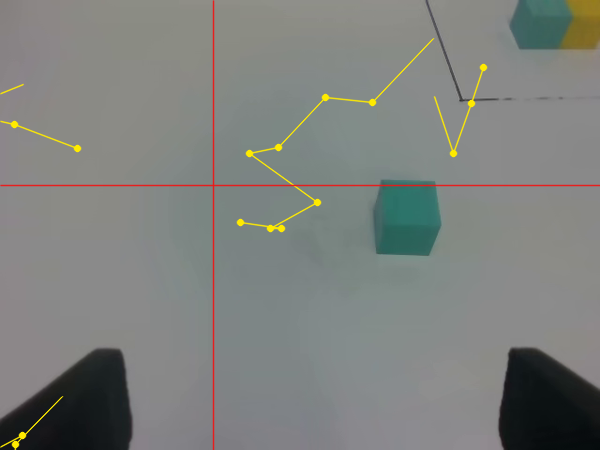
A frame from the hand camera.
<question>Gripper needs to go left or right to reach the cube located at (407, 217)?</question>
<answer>right</answer>
